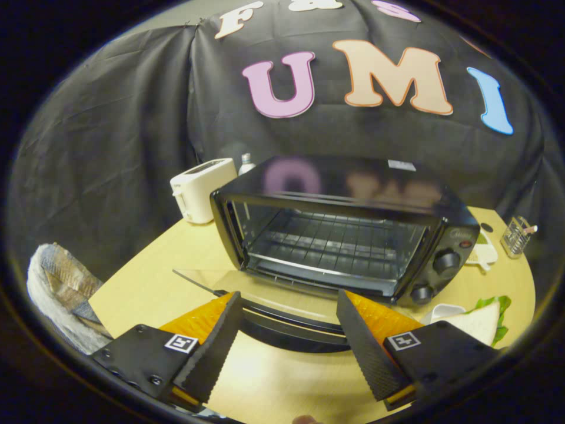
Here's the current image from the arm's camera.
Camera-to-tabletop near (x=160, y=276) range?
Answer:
357 mm
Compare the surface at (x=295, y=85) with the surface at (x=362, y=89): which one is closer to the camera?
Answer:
the surface at (x=362, y=89)
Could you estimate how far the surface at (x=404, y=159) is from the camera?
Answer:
514 mm
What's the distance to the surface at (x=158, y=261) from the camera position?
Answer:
404 mm
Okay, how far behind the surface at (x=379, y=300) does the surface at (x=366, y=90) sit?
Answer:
206 mm
